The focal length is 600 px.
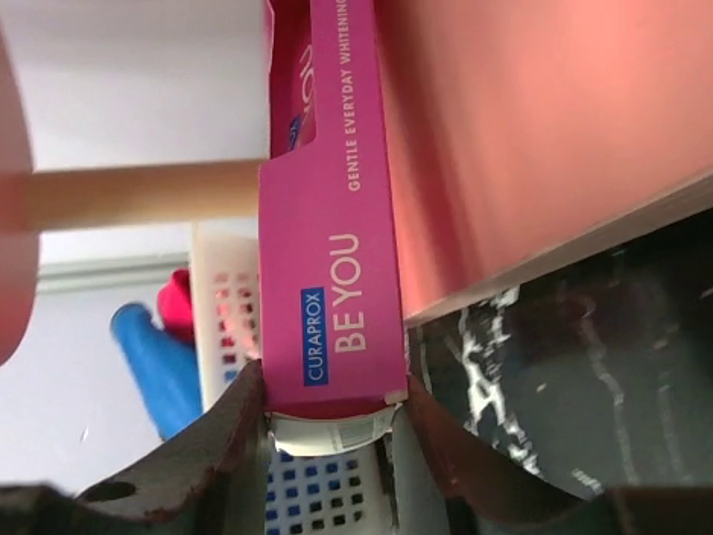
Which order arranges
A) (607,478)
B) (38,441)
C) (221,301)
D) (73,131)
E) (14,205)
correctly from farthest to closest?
(38,441) → (73,131) → (221,301) → (14,205) → (607,478)

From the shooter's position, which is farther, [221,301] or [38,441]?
[38,441]

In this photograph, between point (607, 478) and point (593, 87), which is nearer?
point (593, 87)

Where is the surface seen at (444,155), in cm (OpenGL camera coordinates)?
(2.2, 2.8, -15.5)

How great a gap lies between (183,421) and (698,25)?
391 millimetres

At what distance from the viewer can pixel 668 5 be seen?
0.260ft

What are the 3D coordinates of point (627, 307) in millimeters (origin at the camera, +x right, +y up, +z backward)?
(61, -9, -134)

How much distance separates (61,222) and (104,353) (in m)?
0.474

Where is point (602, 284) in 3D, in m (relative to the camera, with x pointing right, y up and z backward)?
(0.059, -0.004, -0.143)

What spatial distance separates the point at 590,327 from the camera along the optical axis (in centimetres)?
14.8

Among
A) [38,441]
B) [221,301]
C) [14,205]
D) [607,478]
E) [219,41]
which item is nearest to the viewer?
[607,478]

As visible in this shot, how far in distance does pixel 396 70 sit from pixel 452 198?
54mm

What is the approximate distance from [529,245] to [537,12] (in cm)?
4.2

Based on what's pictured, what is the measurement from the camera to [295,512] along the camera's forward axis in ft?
1.114

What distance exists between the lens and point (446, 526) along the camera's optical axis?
3.11 inches

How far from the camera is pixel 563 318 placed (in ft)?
0.527

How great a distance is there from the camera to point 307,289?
129 millimetres

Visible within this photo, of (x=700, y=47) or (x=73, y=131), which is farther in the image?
(x=73, y=131)

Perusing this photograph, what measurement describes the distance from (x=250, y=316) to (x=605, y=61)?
0.301 meters

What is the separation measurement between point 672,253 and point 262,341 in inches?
3.37

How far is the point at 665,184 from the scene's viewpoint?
0.082m

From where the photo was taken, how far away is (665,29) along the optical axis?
80 millimetres

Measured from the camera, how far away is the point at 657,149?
83 millimetres
